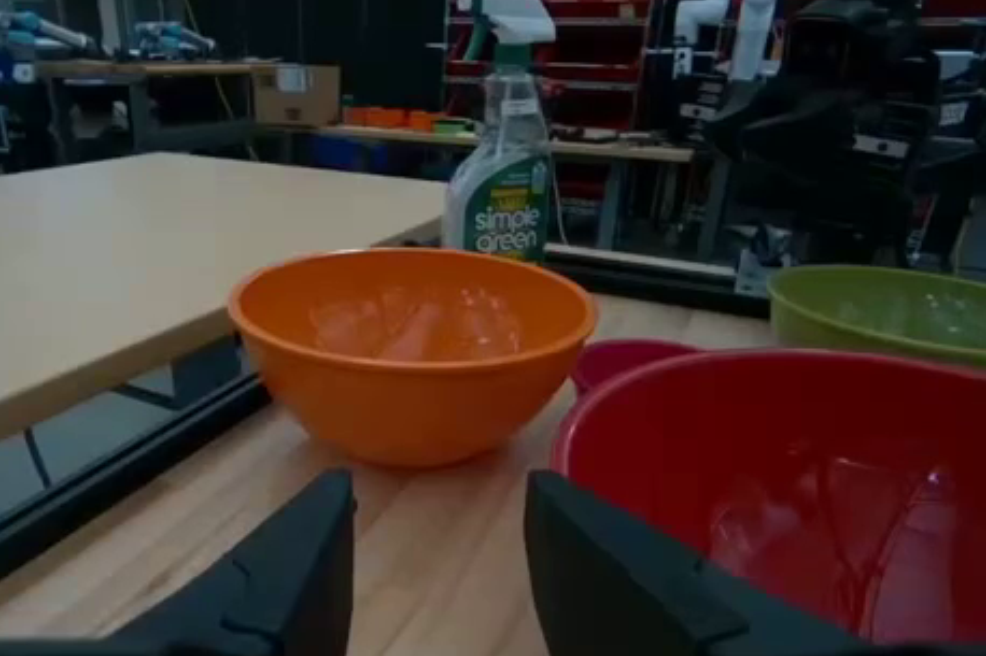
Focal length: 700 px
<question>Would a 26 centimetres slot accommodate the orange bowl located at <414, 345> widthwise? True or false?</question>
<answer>true</answer>
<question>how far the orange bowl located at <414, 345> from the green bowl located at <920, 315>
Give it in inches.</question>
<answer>14.9 inches</answer>
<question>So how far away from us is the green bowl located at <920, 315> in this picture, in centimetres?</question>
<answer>51.4 centimetres</answer>
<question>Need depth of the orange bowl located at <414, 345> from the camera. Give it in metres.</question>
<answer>0.507 metres</answer>
